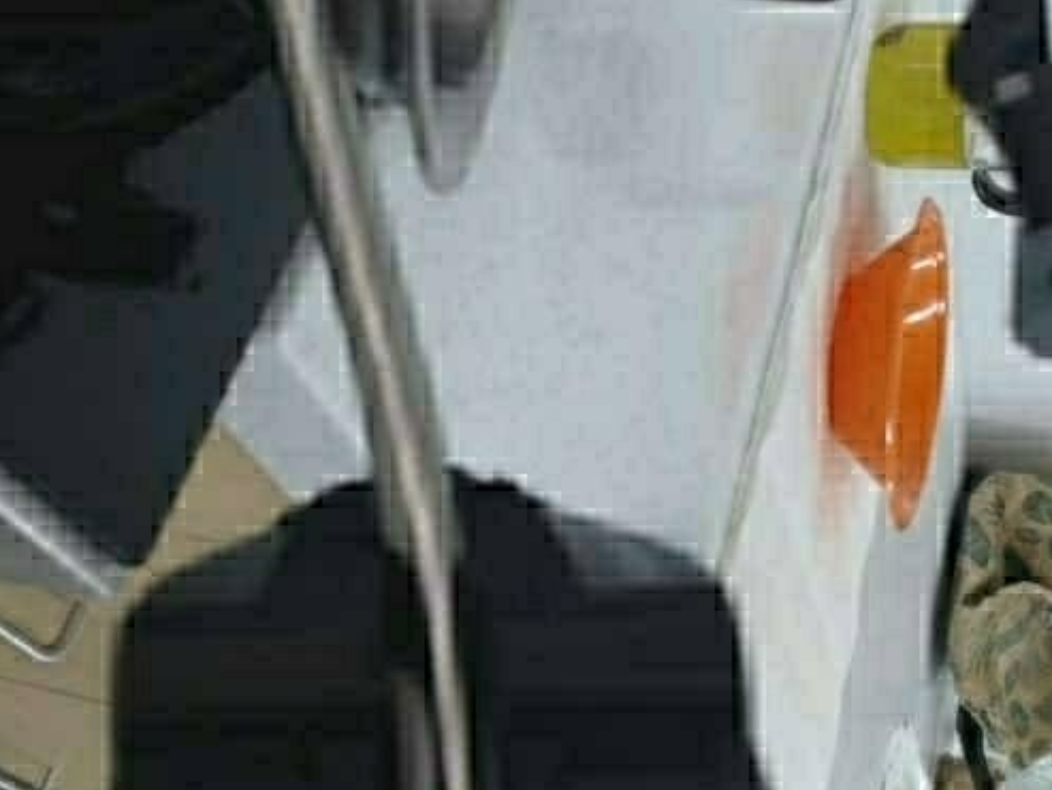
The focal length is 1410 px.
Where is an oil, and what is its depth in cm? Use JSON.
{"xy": [914, 95], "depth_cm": 83.3}
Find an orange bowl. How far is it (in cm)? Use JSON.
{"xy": [888, 361], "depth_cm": 75.3}
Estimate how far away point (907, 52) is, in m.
0.840
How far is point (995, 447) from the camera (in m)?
1.440
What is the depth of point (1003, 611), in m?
1.315
